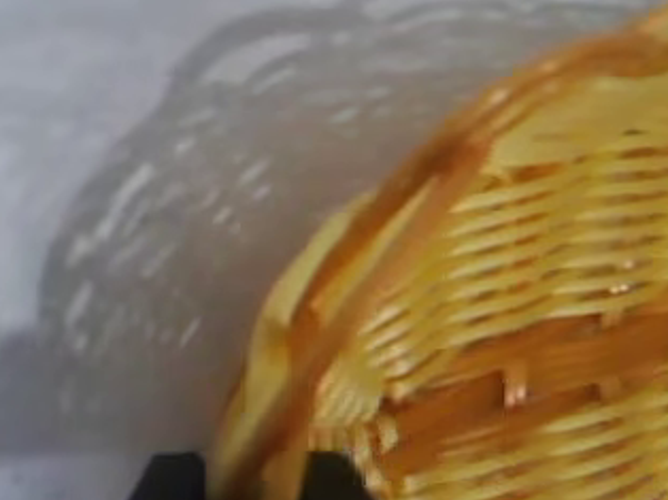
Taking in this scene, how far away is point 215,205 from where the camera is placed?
0.147 metres

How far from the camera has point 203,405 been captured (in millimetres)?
150

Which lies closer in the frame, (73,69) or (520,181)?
(73,69)

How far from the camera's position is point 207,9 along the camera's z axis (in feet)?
0.465

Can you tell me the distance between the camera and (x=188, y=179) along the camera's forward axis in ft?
0.473

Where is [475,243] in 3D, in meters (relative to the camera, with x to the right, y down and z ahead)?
(0.021, -0.001, 0.165)

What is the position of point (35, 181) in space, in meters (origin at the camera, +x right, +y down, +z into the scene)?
(-0.036, -0.008, 0.131)

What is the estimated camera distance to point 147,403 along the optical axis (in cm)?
14.5

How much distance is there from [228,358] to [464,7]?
0.064 meters

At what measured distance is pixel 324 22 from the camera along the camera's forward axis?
15.3cm

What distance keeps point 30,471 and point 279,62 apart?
0.063 m

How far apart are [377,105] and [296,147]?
0.050ft

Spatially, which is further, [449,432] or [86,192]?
[449,432]

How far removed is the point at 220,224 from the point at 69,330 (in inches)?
0.99

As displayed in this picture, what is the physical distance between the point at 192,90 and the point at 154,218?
1.7cm

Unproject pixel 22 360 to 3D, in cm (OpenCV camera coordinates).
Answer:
(-3.9, 1.4, 13.4)

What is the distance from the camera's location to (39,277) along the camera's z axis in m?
0.133

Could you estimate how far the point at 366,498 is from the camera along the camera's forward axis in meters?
0.107

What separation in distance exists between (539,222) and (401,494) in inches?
1.83

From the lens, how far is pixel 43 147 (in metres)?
0.131
